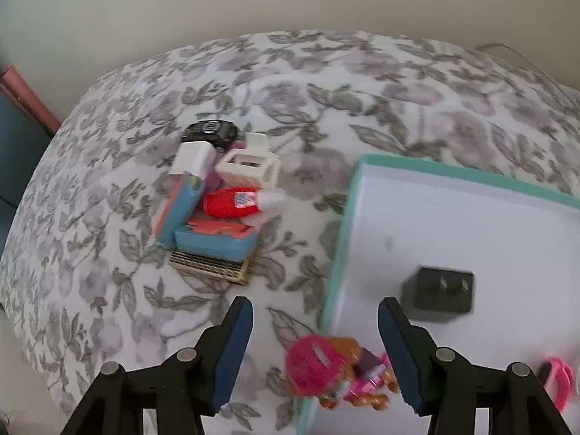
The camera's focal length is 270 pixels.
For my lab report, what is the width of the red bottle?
About 2.6 centimetres
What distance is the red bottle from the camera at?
About 23.1 centimetres
